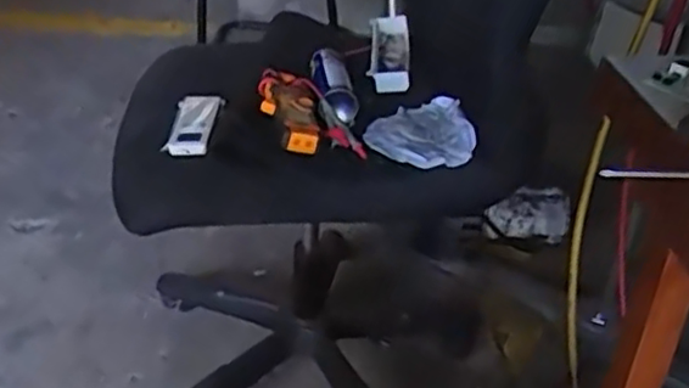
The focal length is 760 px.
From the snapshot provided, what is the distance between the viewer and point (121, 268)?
155.6 cm

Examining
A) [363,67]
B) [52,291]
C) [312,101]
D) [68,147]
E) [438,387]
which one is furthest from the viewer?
[68,147]

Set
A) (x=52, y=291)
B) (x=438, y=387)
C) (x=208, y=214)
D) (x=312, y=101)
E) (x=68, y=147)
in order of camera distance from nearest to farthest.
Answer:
1. (x=208, y=214)
2. (x=312, y=101)
3. (x=438, y=387)
4. (x=52, y=291)
5. (x=68, y=147)

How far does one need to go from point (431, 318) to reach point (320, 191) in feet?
2.090

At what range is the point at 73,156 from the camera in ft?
6.343

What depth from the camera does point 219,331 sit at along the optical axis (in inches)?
53.71

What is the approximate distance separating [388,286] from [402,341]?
0.569 feet

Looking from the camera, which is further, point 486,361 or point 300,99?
point 486,361

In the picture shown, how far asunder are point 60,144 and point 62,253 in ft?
1.543

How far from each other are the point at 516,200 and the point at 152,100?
89.4 cm

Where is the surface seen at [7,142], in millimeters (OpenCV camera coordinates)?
(-859, -130, 1978)

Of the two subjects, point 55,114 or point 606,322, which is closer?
point 606,322

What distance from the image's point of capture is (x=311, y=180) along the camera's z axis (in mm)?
917

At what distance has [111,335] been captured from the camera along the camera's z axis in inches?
55.46

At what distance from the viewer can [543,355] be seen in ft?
4.429

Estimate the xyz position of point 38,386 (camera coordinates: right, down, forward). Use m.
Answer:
(-0.517, 0.326, 1.291)

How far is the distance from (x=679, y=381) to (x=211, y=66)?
3.097 feet

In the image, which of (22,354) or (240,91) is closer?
(240,91)

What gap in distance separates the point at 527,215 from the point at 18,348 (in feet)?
3.433

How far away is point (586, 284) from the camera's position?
1.529m

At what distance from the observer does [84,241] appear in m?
1.625

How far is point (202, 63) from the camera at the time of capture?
1.153m

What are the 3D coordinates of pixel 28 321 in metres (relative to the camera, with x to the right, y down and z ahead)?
(-0.601, 0.244, 1.458)
